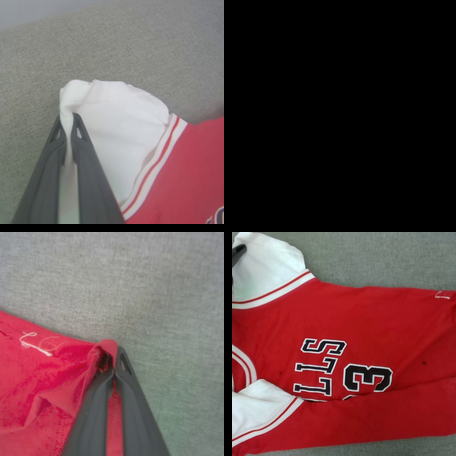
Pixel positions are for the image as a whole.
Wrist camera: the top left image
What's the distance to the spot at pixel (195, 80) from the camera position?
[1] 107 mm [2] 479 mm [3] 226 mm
[3]
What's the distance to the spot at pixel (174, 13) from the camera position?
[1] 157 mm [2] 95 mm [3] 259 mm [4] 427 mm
[3]
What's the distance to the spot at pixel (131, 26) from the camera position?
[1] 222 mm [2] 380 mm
[1]
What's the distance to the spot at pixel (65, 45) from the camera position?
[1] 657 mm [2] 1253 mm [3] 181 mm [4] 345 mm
[3]
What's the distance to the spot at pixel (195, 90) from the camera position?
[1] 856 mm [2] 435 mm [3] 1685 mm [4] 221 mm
[4]
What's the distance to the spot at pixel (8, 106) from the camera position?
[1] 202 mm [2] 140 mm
[2]
